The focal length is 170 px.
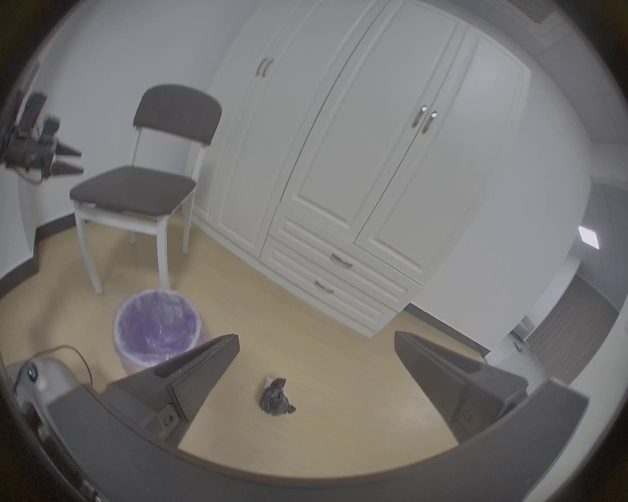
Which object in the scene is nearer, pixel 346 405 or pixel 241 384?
pixel 241 384

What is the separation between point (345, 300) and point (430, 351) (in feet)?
2.760

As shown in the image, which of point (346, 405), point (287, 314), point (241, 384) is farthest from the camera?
point (287, 314)

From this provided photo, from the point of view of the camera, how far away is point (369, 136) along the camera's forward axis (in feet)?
1.915

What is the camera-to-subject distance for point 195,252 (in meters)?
0.869

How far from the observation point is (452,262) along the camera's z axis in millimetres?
1115

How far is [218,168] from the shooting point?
33.25 inches

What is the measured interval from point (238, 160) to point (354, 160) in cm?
60.0

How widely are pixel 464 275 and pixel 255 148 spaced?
173.3 cm

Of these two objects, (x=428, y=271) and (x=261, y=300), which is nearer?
(x=428, y=271)

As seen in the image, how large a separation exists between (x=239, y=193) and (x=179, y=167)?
77.5 cm

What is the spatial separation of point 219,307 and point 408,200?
3.059 feet

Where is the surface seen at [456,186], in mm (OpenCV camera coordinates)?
(578, -262, 533)

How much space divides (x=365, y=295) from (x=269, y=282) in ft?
1.786

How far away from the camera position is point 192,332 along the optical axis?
40.1 centimetres

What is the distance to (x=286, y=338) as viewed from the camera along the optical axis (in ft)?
2.337

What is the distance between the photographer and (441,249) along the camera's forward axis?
63.4 cm

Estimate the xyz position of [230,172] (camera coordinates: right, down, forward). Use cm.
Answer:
(-46.0, -43.7, 82.7)

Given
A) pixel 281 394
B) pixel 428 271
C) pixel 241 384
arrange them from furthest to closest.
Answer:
pixel 428 271 > pixel 241 384 > pixel 281 394

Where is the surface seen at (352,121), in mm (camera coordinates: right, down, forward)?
(156, -531, 581)

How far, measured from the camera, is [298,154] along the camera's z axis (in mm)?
694

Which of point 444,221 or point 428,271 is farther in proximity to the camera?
point 428,271

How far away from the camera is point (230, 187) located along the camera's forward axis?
860mm
